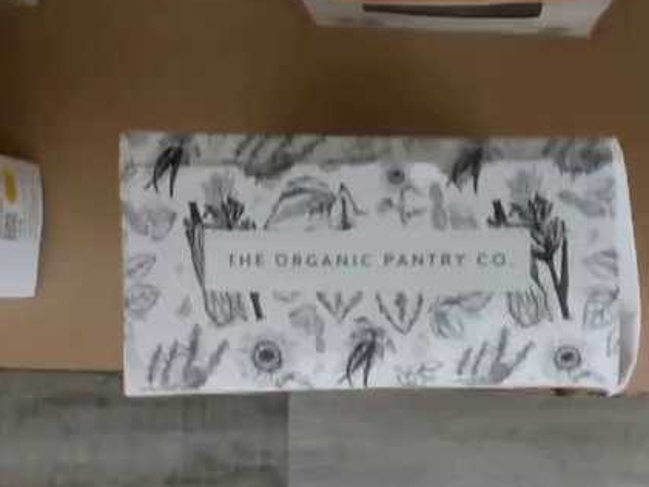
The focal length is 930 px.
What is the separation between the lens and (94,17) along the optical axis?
1.372 ft

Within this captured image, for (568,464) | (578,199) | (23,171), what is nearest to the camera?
(578,199)

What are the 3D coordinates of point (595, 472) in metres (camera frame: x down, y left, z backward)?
(0.115, -0.136, -0.462)

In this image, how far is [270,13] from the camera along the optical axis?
411 millimetres

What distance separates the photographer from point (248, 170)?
0.725ft

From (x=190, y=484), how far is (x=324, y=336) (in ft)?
0.959

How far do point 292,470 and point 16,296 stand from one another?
162 millimetres

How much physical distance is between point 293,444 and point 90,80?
0.205 m

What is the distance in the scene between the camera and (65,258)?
416 millimetres

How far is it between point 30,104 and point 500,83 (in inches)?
8.13

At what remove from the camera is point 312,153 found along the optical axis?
0.221 m

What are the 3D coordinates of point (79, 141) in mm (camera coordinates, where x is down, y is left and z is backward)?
(-45, 107, -417)

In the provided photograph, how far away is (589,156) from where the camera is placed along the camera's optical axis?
20.7 centimetres

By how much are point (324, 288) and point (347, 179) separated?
2.6cm

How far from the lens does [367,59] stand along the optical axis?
0.406 m

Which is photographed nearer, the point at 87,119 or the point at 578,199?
the point at 578,199

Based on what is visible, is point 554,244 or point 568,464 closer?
point 554,244

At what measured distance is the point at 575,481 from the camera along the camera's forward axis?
1.519 ft

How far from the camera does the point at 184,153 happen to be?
8.85 inches

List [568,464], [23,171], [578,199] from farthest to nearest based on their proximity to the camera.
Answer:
[568,464], [23,171], [578,199]

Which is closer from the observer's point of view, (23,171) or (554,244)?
(554,244)

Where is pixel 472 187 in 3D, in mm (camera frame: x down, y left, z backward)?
(-13, -34, -210)

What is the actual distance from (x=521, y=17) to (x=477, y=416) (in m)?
0.205
